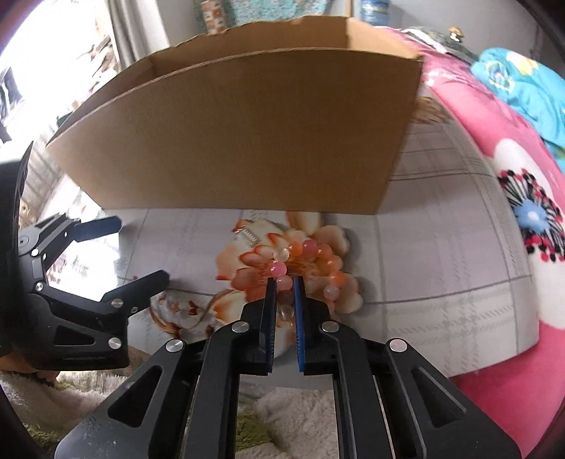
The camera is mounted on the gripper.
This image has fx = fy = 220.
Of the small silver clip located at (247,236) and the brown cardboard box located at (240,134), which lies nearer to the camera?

The brown cardboard box.

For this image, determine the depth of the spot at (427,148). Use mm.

162 mm.

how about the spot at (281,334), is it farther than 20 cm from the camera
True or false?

False.

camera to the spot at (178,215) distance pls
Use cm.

16.5 cm.

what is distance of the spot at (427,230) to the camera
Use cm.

13.0 cm.

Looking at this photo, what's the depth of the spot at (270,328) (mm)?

79 mm.

